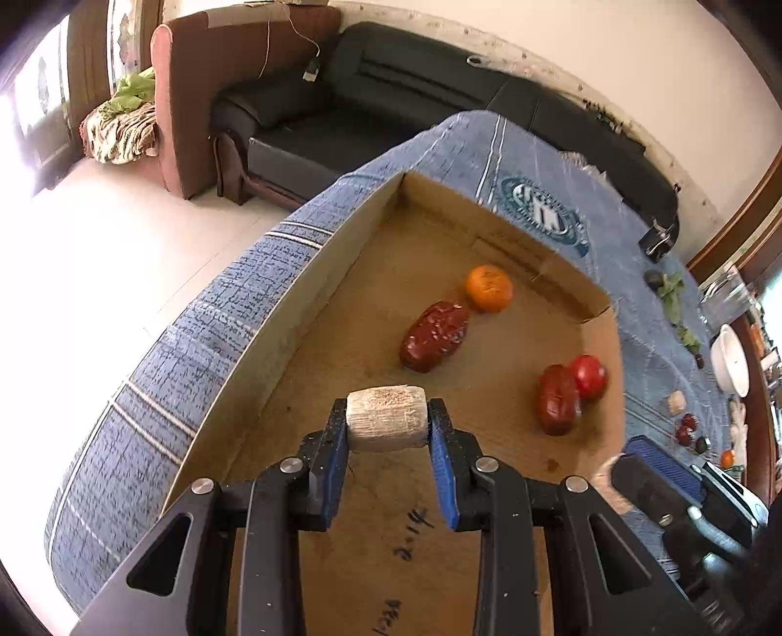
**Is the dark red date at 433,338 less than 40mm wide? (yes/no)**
Yes

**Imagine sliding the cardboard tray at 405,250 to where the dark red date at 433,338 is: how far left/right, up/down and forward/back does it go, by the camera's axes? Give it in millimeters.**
11 right, then 60 down, then 57 back

